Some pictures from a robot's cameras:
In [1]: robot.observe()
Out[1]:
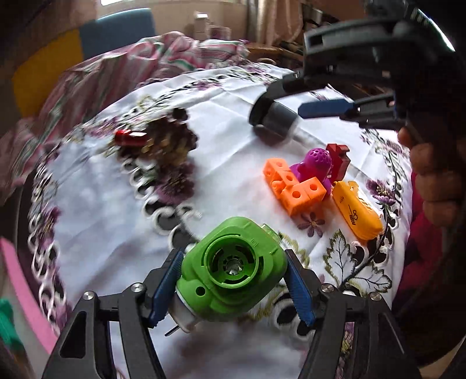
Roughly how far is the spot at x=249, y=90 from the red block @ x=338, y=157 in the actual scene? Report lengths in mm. 265 millimetres.
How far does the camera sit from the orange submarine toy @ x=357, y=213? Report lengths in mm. 145 millimetres.
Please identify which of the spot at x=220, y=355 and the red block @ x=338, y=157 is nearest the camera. The spot at x=220, y=355.
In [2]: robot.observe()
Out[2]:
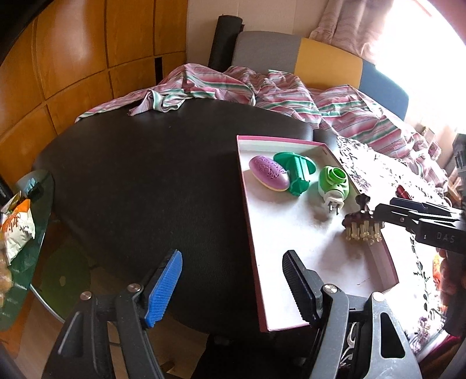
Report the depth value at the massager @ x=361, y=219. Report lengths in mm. 186 millimetres.
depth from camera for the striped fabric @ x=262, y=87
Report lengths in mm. 644 millimetres.
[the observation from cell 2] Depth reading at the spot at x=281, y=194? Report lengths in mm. 258 millimetres.
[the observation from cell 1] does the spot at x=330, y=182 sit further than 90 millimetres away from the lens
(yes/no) Yes.
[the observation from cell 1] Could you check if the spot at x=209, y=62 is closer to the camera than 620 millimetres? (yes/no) Yes.
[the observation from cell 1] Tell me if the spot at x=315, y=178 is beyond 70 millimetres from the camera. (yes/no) Yes.
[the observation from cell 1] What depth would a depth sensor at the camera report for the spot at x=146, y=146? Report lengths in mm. 169 millimetres.
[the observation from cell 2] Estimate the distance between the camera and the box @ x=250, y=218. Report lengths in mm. 194 millimetres.
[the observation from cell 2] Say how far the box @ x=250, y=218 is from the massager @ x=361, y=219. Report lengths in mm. 147 millimetres.
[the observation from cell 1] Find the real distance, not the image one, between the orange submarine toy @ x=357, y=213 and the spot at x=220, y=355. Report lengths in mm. 173 millimetres.
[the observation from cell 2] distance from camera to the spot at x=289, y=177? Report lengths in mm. 248 millimetres.
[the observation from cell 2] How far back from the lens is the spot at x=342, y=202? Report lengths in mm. 222 millimetres.
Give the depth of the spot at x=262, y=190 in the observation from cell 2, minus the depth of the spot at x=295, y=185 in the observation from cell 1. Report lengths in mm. 99 millimetres.
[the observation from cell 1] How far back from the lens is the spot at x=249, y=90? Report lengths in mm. 331 millimetres.
